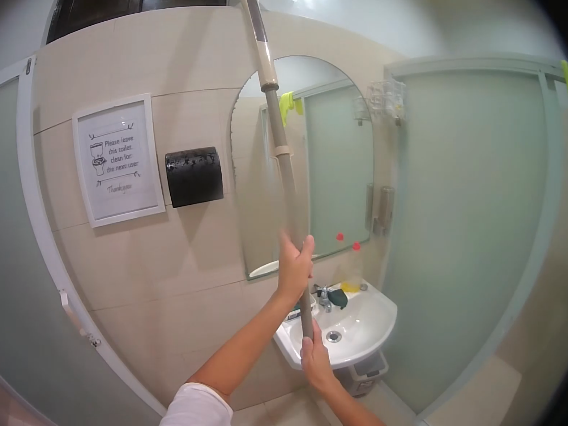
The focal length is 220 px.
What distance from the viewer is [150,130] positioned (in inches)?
18.58

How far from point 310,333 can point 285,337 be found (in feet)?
1.09

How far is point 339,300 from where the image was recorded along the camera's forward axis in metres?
0.85

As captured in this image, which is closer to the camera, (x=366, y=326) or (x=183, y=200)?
(x=183, y=200)

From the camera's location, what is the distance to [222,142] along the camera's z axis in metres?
0.57

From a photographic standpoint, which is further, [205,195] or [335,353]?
[335,353]

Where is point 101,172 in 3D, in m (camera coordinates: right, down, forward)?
(-0.473, -0.111, 0.432)

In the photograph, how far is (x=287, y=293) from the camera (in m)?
0.35

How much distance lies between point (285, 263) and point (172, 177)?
0.979ft

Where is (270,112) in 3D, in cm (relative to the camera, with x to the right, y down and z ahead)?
(-2.2, -19.0, 39.0)

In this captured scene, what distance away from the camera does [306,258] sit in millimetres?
370

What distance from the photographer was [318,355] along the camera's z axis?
0.38 metres

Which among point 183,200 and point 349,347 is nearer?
point 183,200

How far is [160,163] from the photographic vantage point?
508 mm

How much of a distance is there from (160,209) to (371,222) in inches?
32.71

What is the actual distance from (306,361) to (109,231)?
600mm

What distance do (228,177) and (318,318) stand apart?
2.118ft

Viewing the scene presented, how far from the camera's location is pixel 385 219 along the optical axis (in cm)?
91.1

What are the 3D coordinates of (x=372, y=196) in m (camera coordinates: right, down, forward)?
(0.384, -0.070, 0.915)

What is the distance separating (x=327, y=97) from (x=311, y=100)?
238 millimetres

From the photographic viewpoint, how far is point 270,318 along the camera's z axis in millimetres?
339
